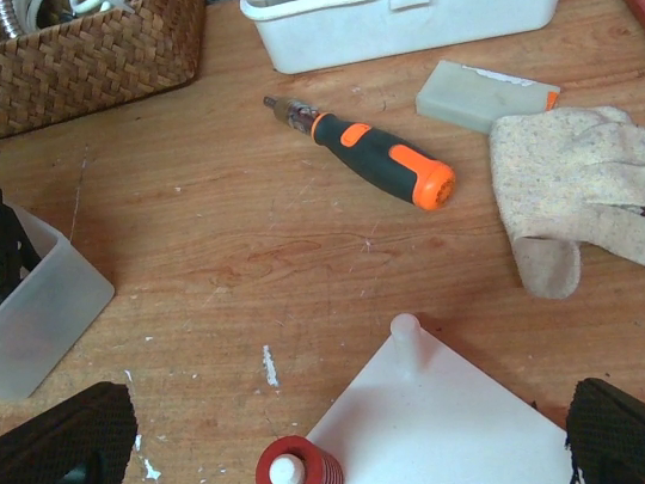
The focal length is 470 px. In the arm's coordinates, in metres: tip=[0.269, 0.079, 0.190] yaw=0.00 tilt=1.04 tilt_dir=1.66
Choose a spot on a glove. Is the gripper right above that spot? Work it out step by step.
Glove: at (571, 172)
Going straight down, the gripper lands at: (403, 480)
Offset right in the image ≈ 0.120 m
Offset up in the image ≈ 0.177 m
Image right, in the arm's axes = (cos(yaw), sin(yaw)) = (cos(0.00), sin(0.00)) = (1.000, 0.000)
Image up, in the arm's axes = (-sin(yaw), cos(yaw)) = (0.000, 1.000)
Move = offset right × image right + offset up × image up = 0.120 × (1.000, 0.000) + 0.177 × (0.000, 1.000) = (0.120, 0.177) m
Target = tip + move = (0.269, 0.079) + (0.120, 0.177) = (0.389, 0.256) m
Length of the move = √(0.120² + 0.177²) = 0.214 m
Lined up (within 0.02 m)? 0.214 ≥ 0.02, so no
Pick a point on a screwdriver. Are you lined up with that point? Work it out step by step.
Screwdriver: at (382, 158)
Going straight down, the gripper lands at: (403, 480)
Offset right in the image ≈ -0.001 m
Offset up in the image ≈ 0.194 m
Image right, in the arm's axes = (cos(yaw), sin(yaw)) = (cos(0.00), sin(0.00)) = (1.000, 0.000)
Image up, in the arm's axes = (-sin(yaw), cos(yaw)) = (0.000, 1.000)
Move = offset right × image right + offset up × image up = -0.001 × (1.000, 0.000) + 0.194 × (0.000, 1.000) = (-0.001, 0.194) m
Target = tip + move = (0.269, 0.079) + (-0.001, 0.194) = (0.268, 0.273) m
Length of the move = √((-0.001)² + 0.194²) = 0.194 m
Lined up (within 0.02 m)? 0.194 ≥ 0.02, so no
